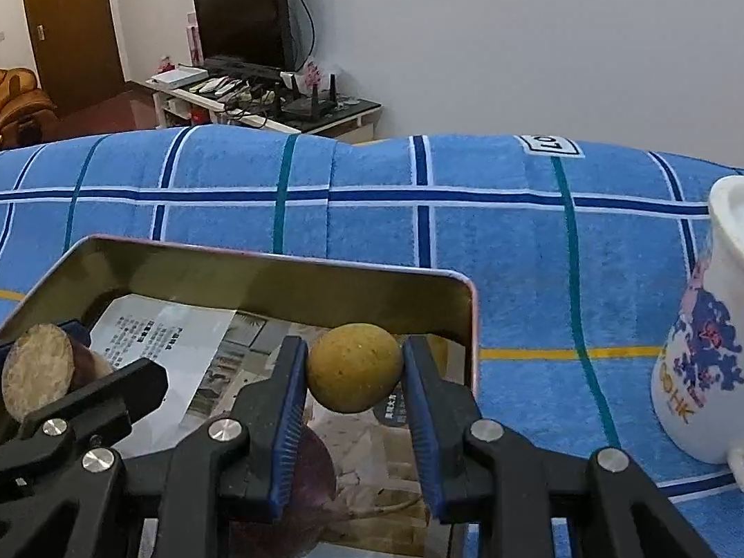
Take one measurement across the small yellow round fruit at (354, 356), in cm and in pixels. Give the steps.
True size ≈ 2.5 cm
Edge pixels: (354, 323), (354, 412)
Size in the image = 412 - 323 = 89 px
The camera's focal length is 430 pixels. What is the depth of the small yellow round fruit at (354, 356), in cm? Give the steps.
Distance from the camera = focal length * true size / size in the image = 430 * 2.5 / 89 = 12.1 cm
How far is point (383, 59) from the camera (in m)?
1.410
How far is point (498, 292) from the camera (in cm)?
20.1
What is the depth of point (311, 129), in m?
1.351
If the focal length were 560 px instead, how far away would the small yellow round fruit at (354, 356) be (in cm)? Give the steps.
Distance from the camera = focal length * true size / size in the image = 560 * 2.5 / 89 = 15.7 cm
